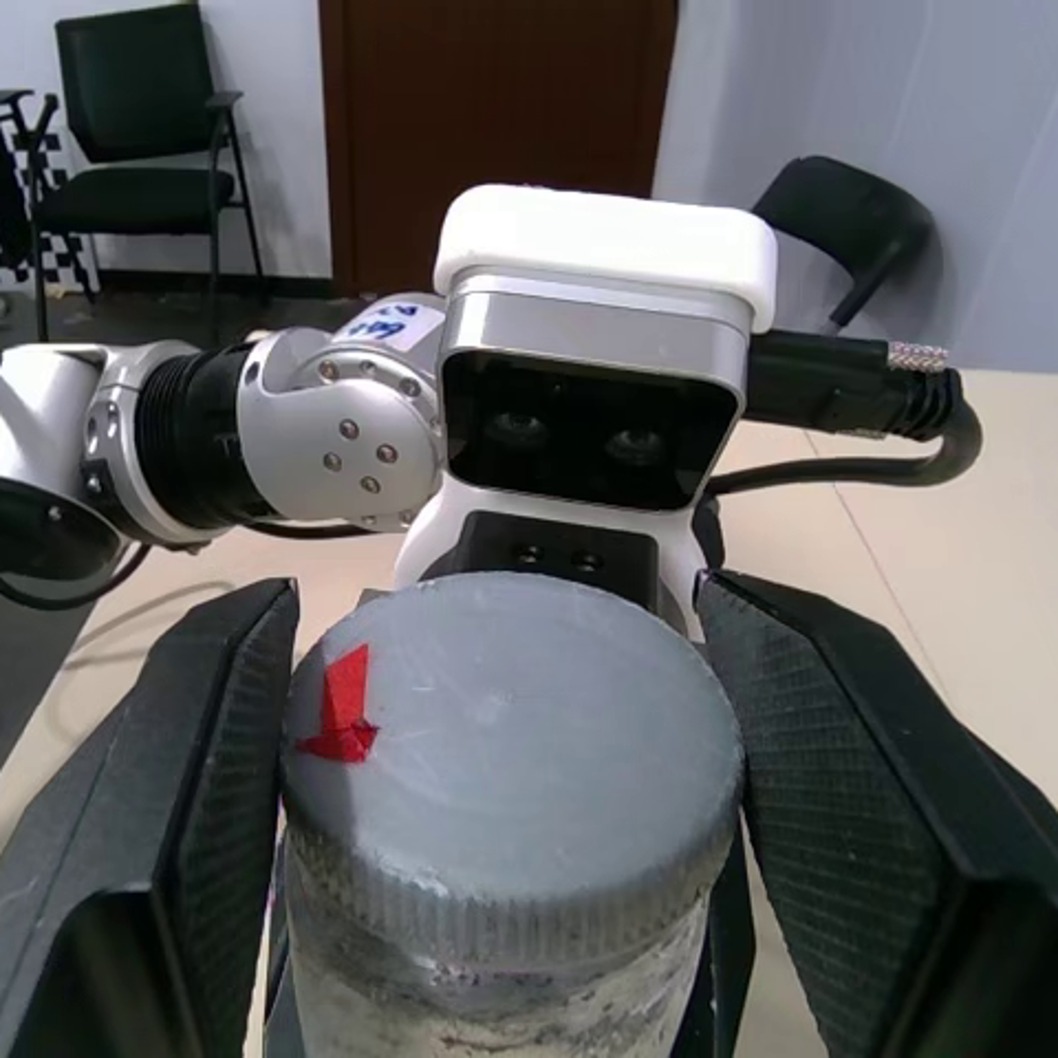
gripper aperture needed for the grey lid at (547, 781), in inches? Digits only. 1.6
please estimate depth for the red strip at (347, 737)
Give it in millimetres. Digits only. 80
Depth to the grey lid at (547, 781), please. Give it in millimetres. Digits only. 75
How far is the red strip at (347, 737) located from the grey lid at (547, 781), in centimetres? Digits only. 1.9
